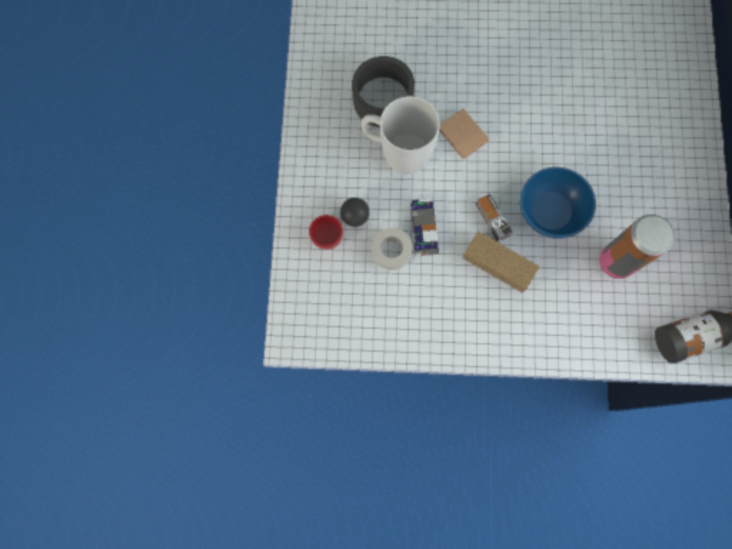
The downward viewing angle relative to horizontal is 76 degrees.
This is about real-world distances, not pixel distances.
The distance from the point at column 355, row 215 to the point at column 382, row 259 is 2.9 inches.
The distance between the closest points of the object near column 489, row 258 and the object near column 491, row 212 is 0.3 inches.
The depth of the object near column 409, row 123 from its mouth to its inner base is 3.8 inches.
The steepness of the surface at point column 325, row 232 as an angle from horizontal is 1 degree.
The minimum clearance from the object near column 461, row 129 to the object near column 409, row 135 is 1.0 inches.
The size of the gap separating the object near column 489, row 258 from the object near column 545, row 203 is 1.5 inches.
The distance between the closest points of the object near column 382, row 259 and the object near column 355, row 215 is 0.9 inches.
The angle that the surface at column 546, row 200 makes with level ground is 1 degree.
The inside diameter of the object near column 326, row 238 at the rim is 1.7 inches.
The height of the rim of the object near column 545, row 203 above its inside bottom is 1.4 inches.
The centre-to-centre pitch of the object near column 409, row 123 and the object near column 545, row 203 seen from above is 8.9 inches.
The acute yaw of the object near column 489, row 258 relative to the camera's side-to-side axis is 32 degrees.
